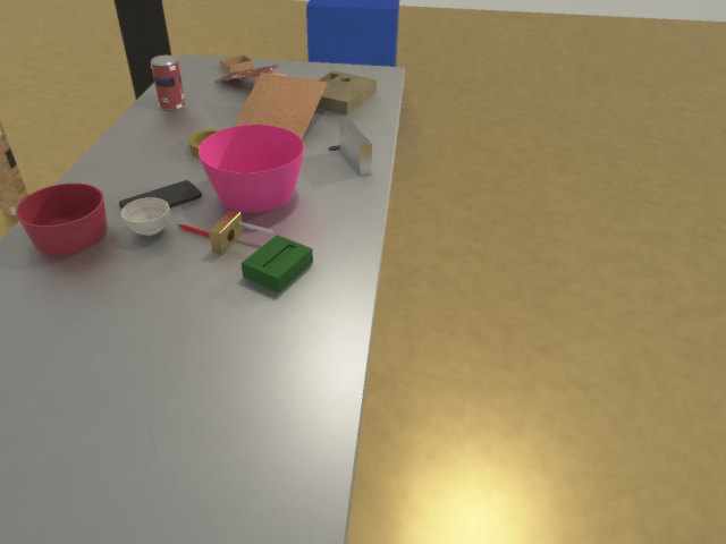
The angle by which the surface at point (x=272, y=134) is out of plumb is 10°.
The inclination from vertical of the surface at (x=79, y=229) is 7°.
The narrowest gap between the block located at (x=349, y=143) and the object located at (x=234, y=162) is 130 mm.
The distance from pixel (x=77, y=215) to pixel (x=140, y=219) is 129 mm.
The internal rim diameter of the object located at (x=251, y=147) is 201 mm.
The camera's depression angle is 39°.
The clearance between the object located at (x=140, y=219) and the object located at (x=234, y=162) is 93 mm.
